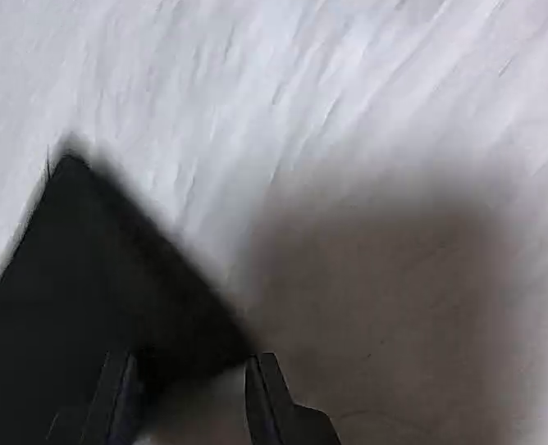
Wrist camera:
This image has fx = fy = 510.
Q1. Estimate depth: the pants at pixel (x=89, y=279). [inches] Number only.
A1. 7.4

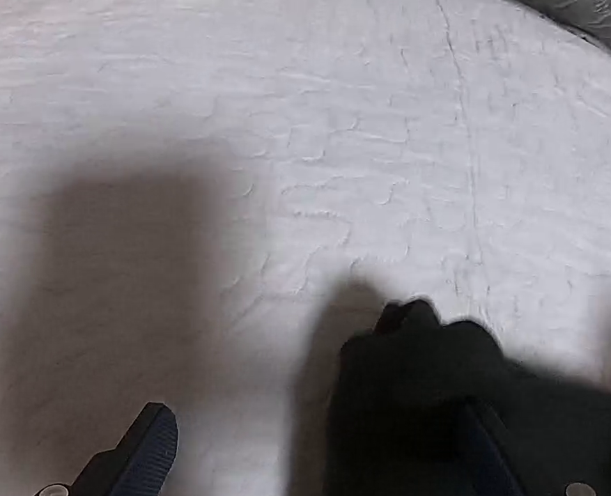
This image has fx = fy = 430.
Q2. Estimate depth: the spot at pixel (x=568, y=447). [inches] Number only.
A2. 5.7

